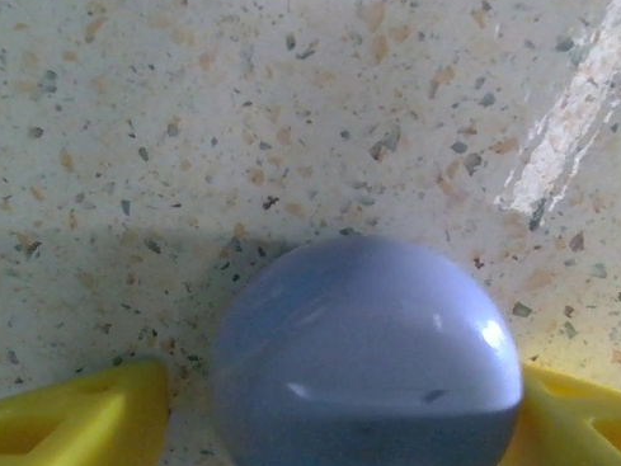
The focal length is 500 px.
Prompt: How far apart, point to point, are the lavender round case at (367, 346) and the speckled counter at (296, 53) in centimetres? Digits only.
Response: 4.5

Prompt: I need to know if the spot at (610, 434) is closer than 12 cm to the camera.
Response: Yes.

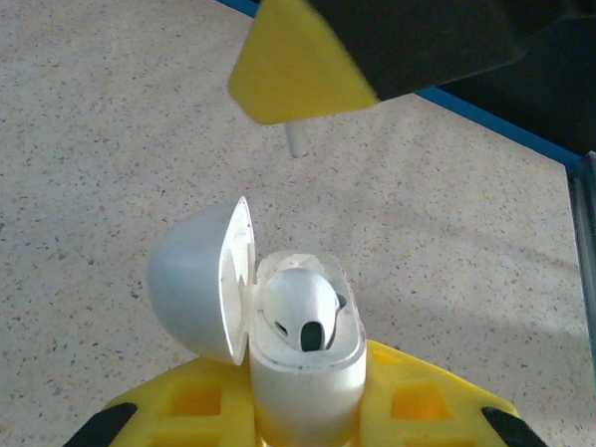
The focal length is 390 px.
Prompt: How far apart, point to point, are the spot at (584, 10) and the open charging case at (304, 391) in centimetres? Digits only.
Response: 9.1

Prompt: I need to know if the open charging case at (304, 391) is closer than 3 cm to the camera.
Response: No.

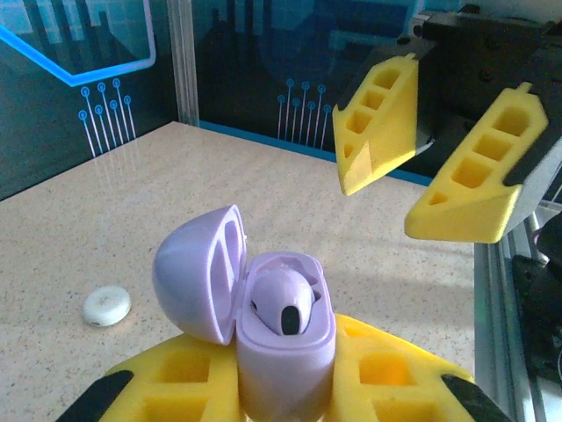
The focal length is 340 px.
Prompt: How far apart, point to point, are the lavender plastic charging case at (286, 366) and the spot at (267, 250) in centimetres? Digits only.
Response: 43.1

Prompt: I need to know if the spot at (267, 250) is closer than 20 cm to the camera.
Response: No.

